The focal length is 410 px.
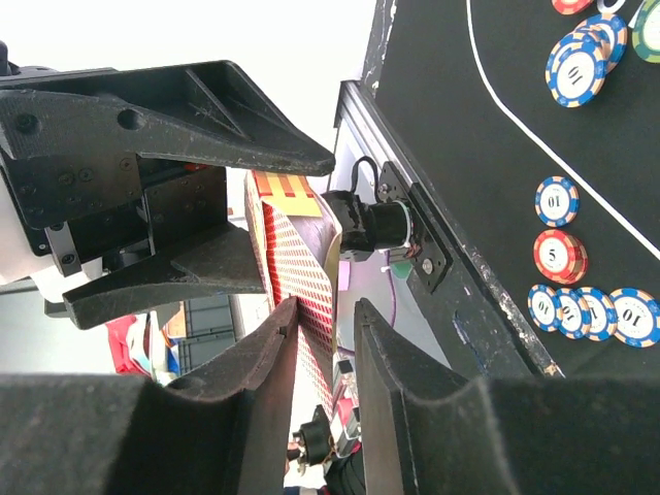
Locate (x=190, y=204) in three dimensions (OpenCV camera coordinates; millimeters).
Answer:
(-75, -25, 215)

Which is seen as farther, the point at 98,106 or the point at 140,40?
the point at 140,40

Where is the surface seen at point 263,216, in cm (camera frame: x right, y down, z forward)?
(-2.6, -1.4, 15.8)

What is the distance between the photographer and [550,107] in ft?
1.034

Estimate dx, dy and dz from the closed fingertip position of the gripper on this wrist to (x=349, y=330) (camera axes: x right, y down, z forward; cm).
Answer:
(4.2, 15.1, 72.7)

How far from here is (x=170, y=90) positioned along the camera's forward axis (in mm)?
181

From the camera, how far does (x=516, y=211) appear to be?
0.365m

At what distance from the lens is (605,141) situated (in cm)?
27.5

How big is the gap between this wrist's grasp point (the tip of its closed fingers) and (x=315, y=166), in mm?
57

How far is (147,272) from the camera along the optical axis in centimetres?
20.7

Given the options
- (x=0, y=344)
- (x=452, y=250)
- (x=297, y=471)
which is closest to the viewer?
(x=452, y=250)

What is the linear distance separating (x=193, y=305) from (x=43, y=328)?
1.063 m

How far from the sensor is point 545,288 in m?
0.337

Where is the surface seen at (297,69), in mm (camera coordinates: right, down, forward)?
(-55, -303, 670)

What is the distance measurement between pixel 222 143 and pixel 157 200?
0.062 metres

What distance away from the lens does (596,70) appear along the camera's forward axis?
252 millimetres

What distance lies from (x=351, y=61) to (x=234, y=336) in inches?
83.09

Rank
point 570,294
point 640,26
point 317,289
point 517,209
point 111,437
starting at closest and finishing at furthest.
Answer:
point 111,437, point 317,289, point 640,26, point 570,294, point 517,209

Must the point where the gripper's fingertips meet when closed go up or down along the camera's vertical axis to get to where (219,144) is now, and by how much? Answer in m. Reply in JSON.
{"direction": "up", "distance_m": 0.062}

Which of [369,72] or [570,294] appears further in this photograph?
[369,72]

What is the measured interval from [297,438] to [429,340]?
67.7cm

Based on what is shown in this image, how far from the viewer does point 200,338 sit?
246.4 centimetres

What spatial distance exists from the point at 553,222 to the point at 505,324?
0.128m

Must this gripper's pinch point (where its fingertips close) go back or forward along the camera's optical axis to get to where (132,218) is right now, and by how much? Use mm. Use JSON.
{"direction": "forward", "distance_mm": 57}

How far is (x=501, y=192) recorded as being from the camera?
1.242 feet

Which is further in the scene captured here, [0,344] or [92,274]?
[0,344]

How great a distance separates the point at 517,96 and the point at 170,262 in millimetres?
312
